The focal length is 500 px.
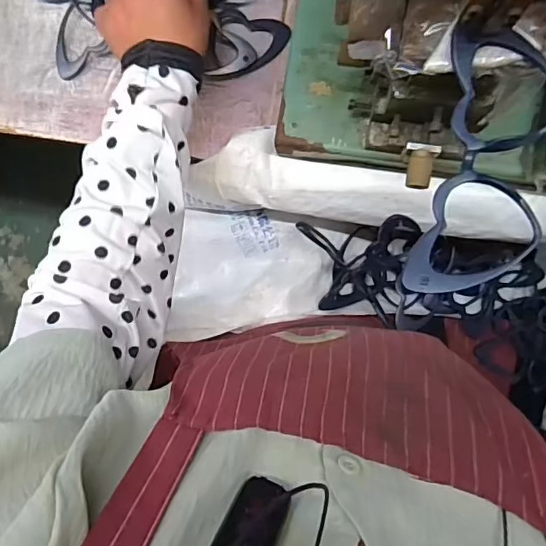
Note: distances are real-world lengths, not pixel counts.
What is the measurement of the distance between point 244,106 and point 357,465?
1.131 feet

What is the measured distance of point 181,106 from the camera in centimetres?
38.4

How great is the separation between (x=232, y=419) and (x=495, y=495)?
0.455 ft

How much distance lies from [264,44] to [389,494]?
396 millimetres

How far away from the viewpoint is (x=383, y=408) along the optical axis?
0.982 feet

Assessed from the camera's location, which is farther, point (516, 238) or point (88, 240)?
point (516, 238)

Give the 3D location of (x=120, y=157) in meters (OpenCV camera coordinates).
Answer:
(-0.112, -0.085, 0.364)

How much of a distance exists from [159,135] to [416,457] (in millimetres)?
275

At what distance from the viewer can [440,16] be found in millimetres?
286

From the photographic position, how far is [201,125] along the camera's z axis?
486 millimetres

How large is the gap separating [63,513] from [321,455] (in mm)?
131

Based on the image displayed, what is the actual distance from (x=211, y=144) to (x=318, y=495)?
34.1 cm

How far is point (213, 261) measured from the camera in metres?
0.571

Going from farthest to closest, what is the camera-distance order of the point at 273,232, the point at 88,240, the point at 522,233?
the point at 273,232
the point at 522,233
the point at 88,240

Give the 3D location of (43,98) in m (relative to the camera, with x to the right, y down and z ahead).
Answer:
(-0.235, -0.178, 0.502)

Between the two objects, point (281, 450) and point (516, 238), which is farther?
point (516, 238)

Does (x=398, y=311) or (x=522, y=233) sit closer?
(x=522, y=233)

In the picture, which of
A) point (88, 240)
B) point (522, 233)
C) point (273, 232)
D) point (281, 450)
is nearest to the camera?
point (281, 450)

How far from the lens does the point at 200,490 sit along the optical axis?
0.766 feet

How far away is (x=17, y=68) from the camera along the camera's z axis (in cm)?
50.3

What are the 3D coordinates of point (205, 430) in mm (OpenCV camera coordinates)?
(-36, 83, 263)

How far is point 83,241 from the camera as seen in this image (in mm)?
354

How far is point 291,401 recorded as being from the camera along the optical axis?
0.283 m
